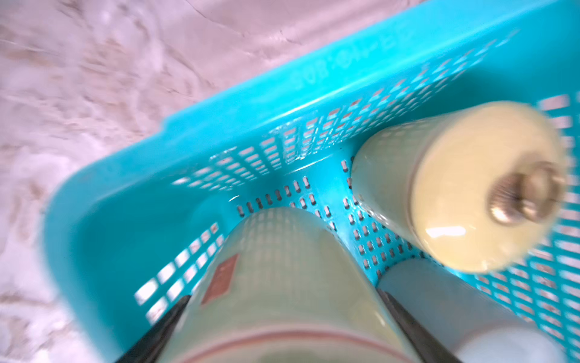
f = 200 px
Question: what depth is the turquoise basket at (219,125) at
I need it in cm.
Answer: 6.9 cm

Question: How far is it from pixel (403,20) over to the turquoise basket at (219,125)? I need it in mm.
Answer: 70 mm

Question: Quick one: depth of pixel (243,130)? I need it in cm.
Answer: 7.0 cm

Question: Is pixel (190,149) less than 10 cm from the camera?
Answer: yep

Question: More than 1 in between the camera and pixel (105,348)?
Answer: yep

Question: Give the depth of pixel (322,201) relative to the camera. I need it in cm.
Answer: 18.2 cm

